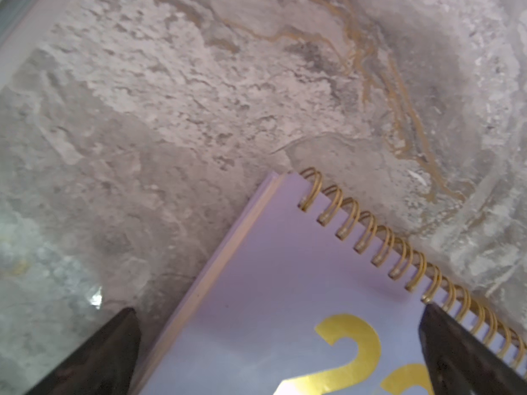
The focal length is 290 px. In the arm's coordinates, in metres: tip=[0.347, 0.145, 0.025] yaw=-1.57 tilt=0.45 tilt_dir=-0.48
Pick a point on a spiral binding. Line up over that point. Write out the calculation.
Spiral binding: at (413, 258)
Where the gripper would land: (279, 311)
Gap right in the image ≈ 0.055 m
Gap up in the image ≈ 0.011 m
Image right, in the arm's axes = (cos(yaw), sin(yaw)) = (cos(-1.57), sin(-1.57)) = (0.001, -1.000)
Image up, in the arm's axes = (-sin(yaw), cos(yaw)) = (1.000, 0.001)
Move = gap right × image right + gap up × image up = 0.055 × (0.001, -1.000) + 0.011 × (1.000, 0.001) = (0.011, -0.055) m
Goal = tip + move = (0.347, 0.145) + (0.011, -0.055) = (0.358, 0.090) m
Length of the move = √(0.011² + (-0.055)²) = 0.056 m
Lined up before the move (within 0.02 m)? 0.056 ≥ 0.02, so no
